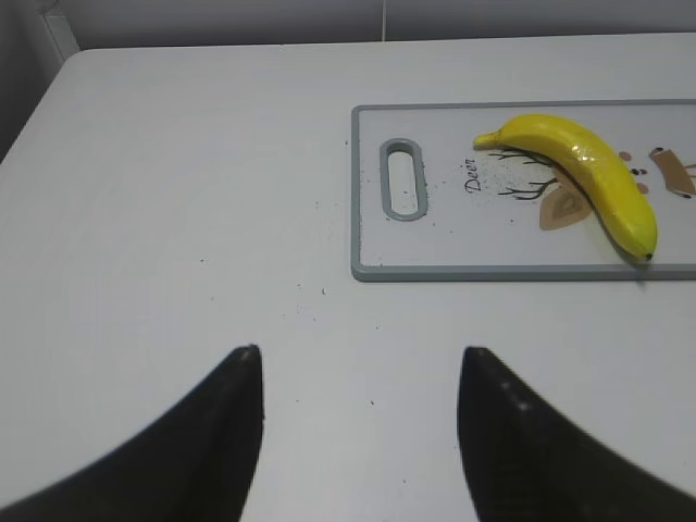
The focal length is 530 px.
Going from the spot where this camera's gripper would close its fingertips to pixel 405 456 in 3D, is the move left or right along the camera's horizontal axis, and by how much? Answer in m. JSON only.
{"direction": "right", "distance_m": 0.031}

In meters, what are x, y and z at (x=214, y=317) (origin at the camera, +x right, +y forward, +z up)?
(-0.102, 0.400, -0.054)

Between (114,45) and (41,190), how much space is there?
0.288 meters

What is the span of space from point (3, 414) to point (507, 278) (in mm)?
365

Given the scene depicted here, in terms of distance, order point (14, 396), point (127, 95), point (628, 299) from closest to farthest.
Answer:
point (14, 396), point (628, 299), point (127, 95)

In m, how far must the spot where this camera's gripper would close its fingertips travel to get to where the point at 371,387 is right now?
0.249

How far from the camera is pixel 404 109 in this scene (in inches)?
21.81

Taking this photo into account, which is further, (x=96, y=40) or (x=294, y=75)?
(x=96, y=40)

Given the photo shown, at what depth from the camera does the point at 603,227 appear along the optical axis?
44.0cm

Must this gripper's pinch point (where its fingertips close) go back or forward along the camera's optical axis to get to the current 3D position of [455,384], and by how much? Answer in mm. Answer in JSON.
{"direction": "forward", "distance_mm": 241}

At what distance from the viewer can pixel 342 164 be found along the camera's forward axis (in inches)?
19.93

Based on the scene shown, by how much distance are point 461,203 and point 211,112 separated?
284mm

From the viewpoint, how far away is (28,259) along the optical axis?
44.1 cm

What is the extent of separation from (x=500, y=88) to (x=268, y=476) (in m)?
0.453

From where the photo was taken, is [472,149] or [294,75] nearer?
[472,149]

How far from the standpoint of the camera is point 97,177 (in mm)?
503

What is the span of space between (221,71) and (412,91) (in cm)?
22.1

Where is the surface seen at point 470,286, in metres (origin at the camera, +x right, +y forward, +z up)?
(0.092, 0.412, -0.032)

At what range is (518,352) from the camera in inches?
14.75

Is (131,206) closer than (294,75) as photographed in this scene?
Yes

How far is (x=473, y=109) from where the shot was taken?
0.551 metres

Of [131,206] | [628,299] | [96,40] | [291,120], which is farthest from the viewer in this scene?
[96,40]

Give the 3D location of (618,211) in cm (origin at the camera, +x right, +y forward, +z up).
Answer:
(20.6, 41.5, 2.6)

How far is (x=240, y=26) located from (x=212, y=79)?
11.1 cm

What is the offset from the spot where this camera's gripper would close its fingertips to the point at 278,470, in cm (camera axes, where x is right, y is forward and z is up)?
(-4.6, 20.7, -10.5)

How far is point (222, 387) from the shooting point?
0.316 ft

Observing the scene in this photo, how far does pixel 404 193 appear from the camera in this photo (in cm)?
47.5
